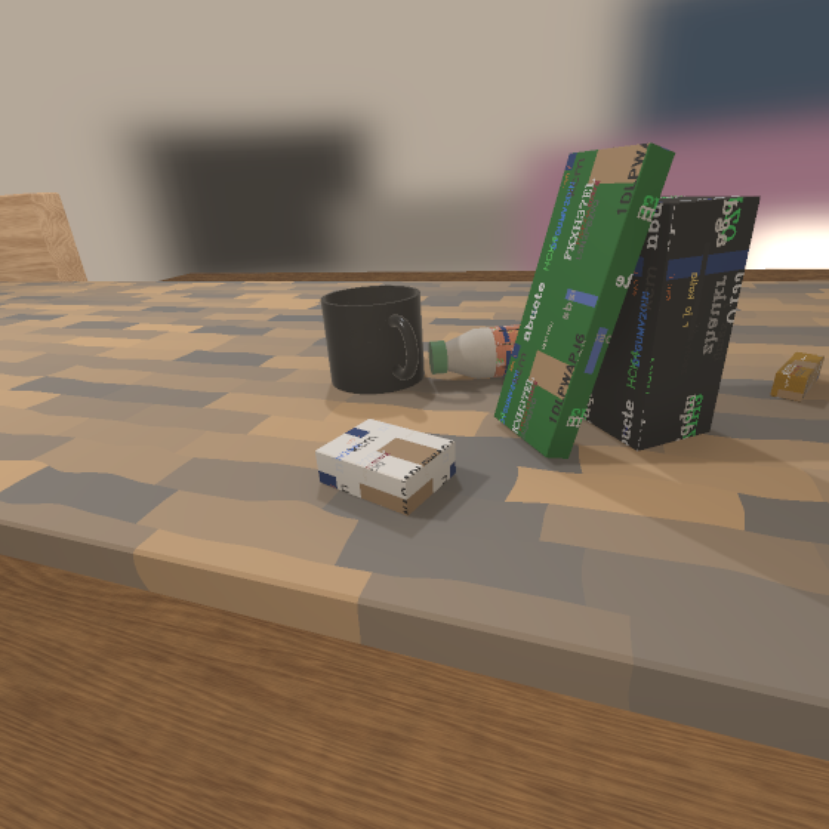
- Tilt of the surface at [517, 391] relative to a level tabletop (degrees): 73
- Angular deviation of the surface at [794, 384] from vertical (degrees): 1
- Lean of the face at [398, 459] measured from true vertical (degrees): 90
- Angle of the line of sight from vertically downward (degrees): 65
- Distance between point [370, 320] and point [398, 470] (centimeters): 17.9
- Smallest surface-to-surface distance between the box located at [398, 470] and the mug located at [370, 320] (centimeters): 8.0
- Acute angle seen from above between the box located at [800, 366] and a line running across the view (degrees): 44
